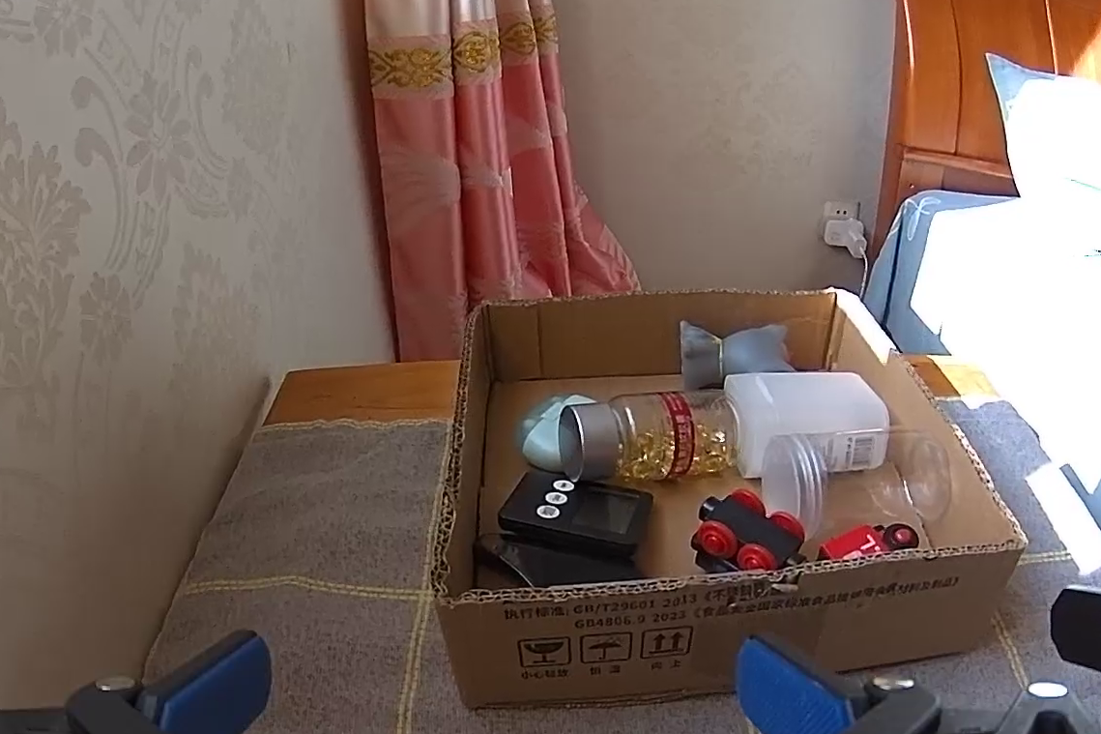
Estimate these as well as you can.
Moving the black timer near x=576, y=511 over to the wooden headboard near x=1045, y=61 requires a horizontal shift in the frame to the right.
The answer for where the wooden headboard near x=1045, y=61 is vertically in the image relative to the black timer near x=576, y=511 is up.
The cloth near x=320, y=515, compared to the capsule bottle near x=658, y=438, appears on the left side in the image.
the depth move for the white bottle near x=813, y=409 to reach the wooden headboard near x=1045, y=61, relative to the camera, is farther
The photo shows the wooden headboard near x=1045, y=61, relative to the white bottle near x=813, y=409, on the right.
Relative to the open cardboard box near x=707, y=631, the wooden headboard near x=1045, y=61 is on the right in the image.
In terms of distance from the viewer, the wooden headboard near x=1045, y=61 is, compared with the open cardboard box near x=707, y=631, farther.
